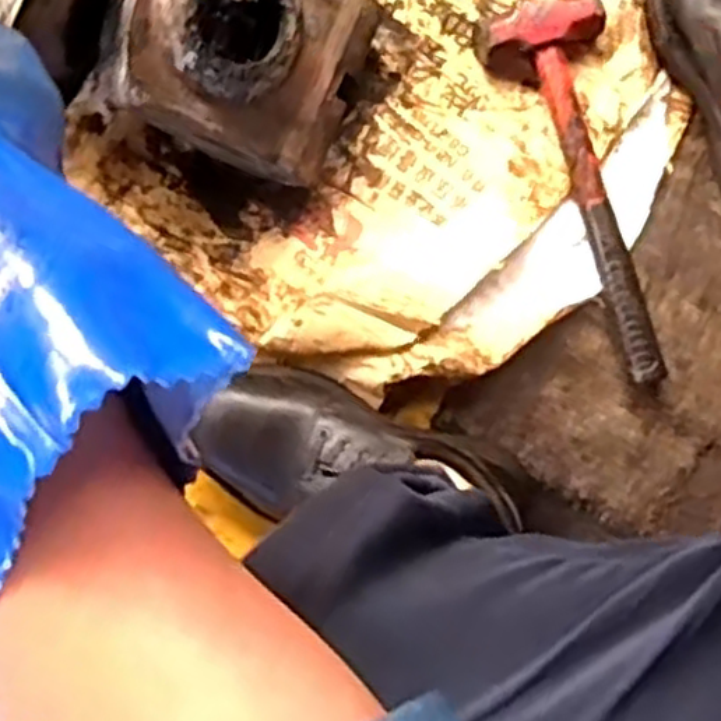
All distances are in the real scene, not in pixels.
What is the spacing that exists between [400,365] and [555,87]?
257 millimetres

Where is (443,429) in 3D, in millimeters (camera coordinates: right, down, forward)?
(65, 47, 741)

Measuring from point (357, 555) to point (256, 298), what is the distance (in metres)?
0.42

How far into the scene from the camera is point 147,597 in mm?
233

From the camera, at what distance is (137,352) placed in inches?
8.33

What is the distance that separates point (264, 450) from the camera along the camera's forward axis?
697mm

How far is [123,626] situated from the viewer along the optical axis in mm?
231

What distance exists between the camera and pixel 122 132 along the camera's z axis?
71.3cm

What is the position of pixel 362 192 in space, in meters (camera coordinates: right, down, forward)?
(0.002, -0.136, 0.714)

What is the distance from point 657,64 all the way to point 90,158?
1.531 feet

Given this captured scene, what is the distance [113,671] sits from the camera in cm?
23.2

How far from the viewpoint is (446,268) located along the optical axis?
68.9 cm

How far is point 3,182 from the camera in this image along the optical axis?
243mm

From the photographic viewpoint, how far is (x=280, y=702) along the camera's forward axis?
0.23 m

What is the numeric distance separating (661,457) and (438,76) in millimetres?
351

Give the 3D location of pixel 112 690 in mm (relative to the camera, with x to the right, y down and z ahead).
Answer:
(-56, 71, 232)
